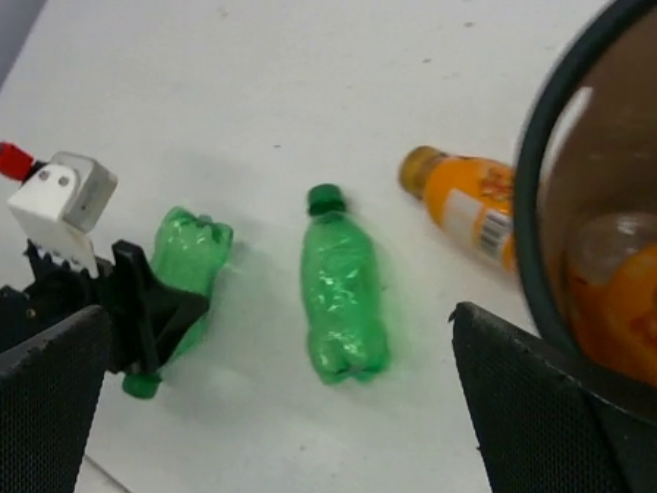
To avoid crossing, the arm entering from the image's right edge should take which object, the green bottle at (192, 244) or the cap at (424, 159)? the cap
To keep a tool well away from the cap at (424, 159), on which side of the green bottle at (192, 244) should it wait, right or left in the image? left
